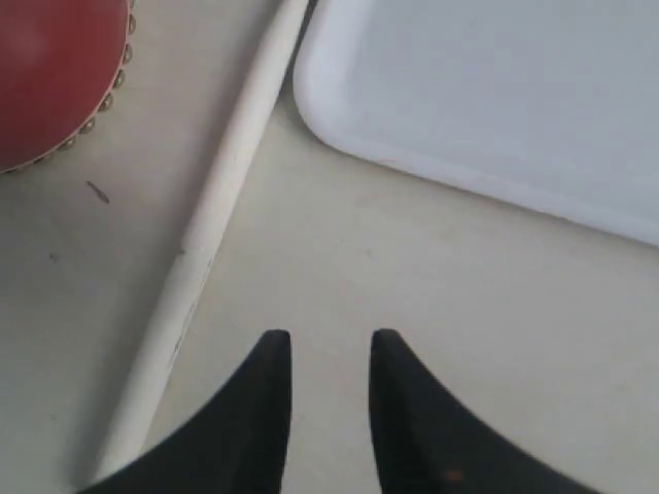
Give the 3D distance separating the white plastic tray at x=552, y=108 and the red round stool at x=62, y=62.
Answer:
I'd say 17.3 centimetres.
